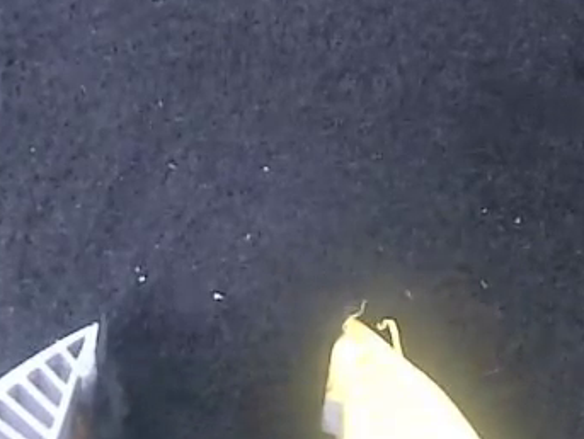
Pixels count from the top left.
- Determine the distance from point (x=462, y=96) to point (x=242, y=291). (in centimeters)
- 5.4 centimeters
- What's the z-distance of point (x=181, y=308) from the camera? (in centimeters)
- 13.1 centimeters
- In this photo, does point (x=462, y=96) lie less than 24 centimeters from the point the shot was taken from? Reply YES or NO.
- YES
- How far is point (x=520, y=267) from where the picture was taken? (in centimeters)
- 14.5 centimeters
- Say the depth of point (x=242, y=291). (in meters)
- 0.134 meters
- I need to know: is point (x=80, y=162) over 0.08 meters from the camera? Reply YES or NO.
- YES
